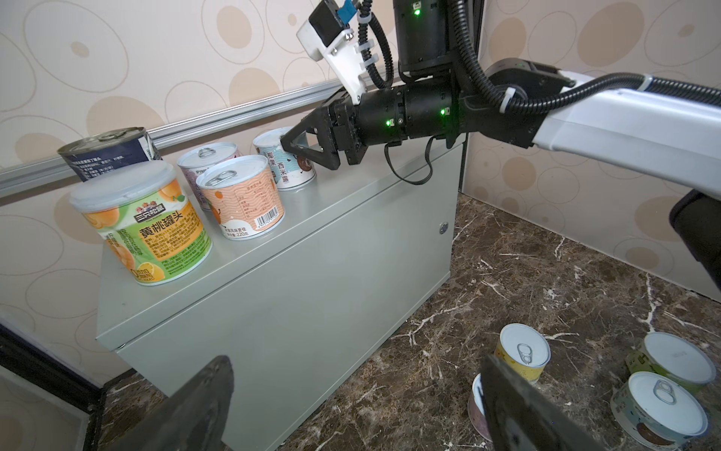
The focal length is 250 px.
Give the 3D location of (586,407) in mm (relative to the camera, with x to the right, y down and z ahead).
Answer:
(373, 276, 408)

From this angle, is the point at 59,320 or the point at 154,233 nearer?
the point at 154,233

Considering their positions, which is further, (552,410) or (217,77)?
(217,77)

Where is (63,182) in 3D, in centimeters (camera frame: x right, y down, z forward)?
(-48.4, -6.5, 41.3)

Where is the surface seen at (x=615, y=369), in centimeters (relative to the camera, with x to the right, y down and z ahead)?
(45.4, 23.7, 44.2)

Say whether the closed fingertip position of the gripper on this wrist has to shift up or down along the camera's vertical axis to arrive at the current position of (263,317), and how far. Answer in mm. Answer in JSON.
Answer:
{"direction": "down", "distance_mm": 54}

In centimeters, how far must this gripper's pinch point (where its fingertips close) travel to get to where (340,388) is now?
45.5

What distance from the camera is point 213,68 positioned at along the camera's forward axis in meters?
0.460

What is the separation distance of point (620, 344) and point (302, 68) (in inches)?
31.89

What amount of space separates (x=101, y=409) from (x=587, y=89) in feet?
2.944

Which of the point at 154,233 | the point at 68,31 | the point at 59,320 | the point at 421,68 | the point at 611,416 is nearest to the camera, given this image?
the point at 154,233

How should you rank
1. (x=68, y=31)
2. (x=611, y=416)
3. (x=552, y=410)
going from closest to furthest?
(x=552, y=410)
(x=68, y=31)
(x=611, y=416)

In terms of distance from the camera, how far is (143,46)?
401 millimetres

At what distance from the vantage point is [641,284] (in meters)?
0.560

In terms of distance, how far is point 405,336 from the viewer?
0.542 metres

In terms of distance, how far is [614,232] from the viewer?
0.663 metres

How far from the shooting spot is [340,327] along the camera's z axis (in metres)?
0.415

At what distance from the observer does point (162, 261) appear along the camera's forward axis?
9.01 inches

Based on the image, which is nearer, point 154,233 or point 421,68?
point 154,233

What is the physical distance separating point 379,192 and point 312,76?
360 mm

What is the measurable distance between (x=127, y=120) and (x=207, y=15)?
0.704 feet

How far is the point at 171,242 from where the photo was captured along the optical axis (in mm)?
229

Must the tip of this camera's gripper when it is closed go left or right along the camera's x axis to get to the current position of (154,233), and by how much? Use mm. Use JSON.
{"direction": "left", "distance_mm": 174}

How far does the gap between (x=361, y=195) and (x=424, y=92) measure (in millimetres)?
135

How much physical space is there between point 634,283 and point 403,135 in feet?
2.199

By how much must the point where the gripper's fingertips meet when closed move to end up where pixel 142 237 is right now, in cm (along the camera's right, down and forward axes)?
(-18.1, -4.1, 11.9)

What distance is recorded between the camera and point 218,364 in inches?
3.36
